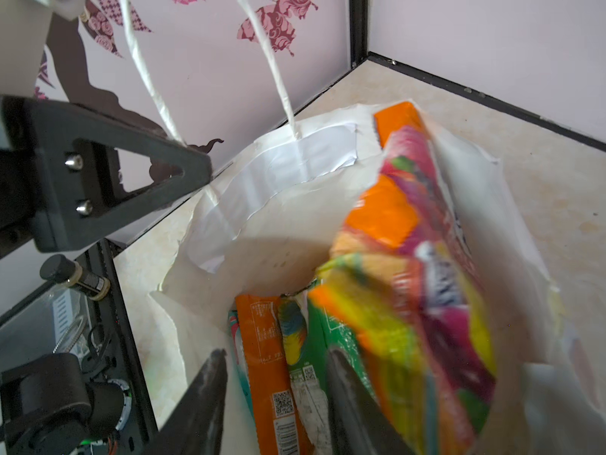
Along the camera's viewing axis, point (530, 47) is 43.1cm out.
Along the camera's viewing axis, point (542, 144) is 43.2cm out.
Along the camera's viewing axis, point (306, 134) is 17.6cm out.
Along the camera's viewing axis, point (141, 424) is 33.4cm out.
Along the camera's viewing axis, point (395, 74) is 57.6cm out.
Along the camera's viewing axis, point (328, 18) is 56.5cm out.
